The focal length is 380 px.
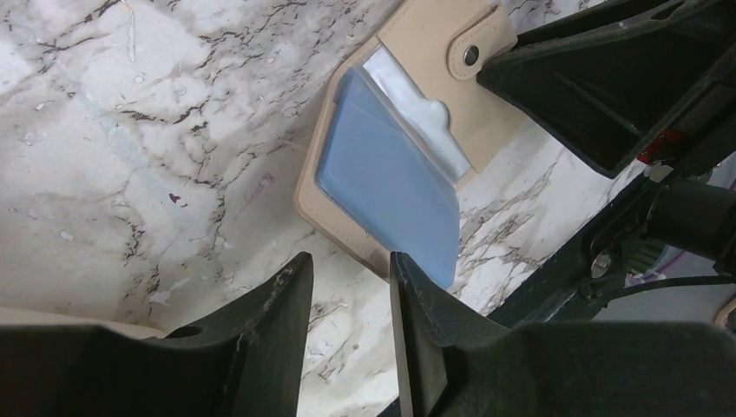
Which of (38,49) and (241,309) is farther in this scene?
(38,49)

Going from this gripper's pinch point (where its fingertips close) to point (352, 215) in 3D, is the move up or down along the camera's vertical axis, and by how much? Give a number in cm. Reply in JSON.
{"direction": "up", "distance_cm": 1.8}

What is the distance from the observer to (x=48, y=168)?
0.131 meters

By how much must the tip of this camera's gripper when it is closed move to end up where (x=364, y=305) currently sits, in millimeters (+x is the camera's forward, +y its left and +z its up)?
(78, -3, -37)

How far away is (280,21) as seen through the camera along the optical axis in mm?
152

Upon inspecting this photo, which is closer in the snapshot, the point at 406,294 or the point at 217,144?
the point at 406,294

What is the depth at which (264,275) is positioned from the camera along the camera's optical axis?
0.187 m

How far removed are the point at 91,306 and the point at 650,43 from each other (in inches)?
9.53

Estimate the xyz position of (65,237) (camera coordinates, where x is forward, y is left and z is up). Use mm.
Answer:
(140, 115, -9)

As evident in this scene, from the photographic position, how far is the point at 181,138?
0.148m

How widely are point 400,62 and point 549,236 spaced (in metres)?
0.204

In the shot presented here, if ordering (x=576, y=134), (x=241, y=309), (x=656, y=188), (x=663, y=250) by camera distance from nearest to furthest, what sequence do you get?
1. (x=241, y=309)
2. (x=576, y=134)
3. (x=656, y=188)
4. (x=663, y=250)

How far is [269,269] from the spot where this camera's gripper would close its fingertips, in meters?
0.059

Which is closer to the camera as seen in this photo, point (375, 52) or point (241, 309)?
point (241, 309)

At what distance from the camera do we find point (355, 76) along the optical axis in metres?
0.165

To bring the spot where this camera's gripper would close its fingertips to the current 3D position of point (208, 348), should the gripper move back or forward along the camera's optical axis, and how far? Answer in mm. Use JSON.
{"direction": "back", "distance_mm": 99}

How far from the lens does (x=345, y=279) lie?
8.40 inches

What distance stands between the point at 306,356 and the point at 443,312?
15.6 cm

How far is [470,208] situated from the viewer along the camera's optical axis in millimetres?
245

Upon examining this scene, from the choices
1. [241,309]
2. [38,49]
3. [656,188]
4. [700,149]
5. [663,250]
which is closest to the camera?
[241,309]

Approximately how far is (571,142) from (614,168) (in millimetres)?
22

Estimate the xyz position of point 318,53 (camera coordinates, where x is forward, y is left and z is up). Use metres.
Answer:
(0.164, 0.023, 0.070)

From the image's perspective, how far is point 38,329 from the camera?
0.110 feet

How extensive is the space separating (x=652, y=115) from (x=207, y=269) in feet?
0.661

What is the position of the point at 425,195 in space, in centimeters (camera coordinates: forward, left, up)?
(18.6, -2.7, 0.9)

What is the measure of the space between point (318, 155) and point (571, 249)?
0.280m

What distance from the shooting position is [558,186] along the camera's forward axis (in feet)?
0.935
